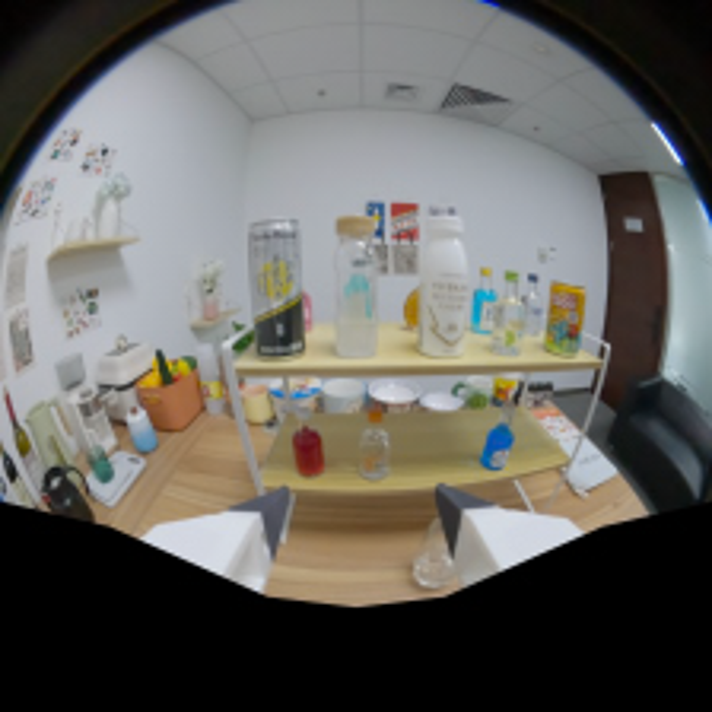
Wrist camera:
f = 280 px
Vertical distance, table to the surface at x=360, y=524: 0.0 in
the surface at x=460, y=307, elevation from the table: 15.1 in
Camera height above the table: 16.9 in
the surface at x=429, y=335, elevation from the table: 13.9 in
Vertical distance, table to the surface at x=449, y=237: 17.9 in
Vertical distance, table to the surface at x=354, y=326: 14.3 in
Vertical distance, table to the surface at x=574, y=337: 14.1 in
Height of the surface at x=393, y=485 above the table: 6.3 in
